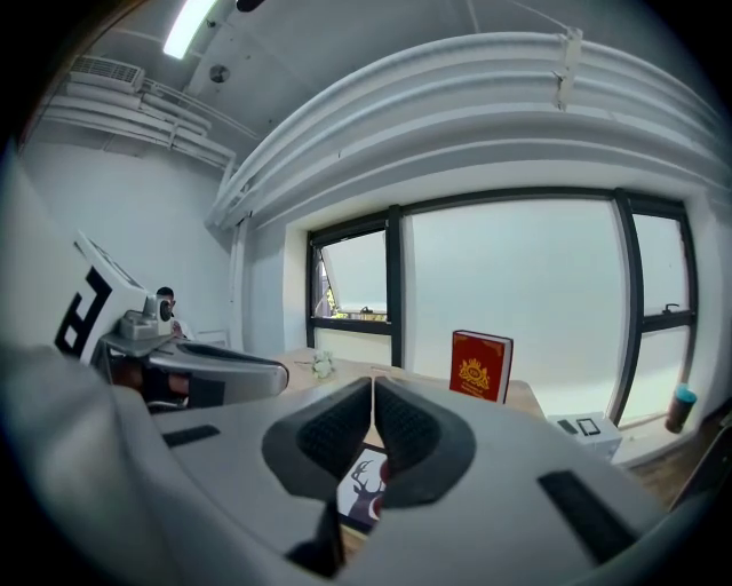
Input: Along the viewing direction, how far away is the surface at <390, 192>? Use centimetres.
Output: 99.5
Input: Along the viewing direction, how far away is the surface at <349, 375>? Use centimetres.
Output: 75.8
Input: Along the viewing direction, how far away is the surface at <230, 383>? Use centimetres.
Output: 7.8
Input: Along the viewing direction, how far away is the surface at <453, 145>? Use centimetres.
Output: 71.8
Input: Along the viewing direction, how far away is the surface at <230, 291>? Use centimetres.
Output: 152.0
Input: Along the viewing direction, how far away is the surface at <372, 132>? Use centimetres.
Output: 69.6
